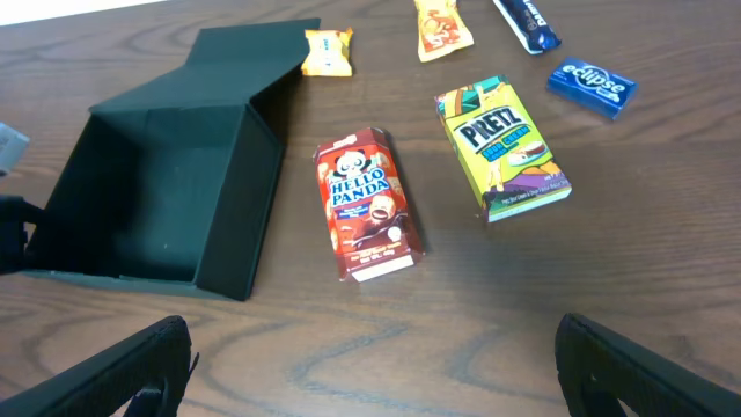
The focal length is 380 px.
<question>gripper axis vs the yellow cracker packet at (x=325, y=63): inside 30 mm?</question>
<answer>No.</answer>
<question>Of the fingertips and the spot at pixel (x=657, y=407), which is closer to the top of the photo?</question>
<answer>The fingertips.</answer>
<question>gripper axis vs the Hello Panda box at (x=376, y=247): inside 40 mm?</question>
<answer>No.</answer>
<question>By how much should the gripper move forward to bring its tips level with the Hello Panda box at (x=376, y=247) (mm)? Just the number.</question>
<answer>210</answer>
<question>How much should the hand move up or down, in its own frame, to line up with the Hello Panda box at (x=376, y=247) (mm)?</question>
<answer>down by 96</answer>
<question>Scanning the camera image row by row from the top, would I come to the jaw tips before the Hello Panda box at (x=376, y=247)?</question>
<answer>No.</answer>
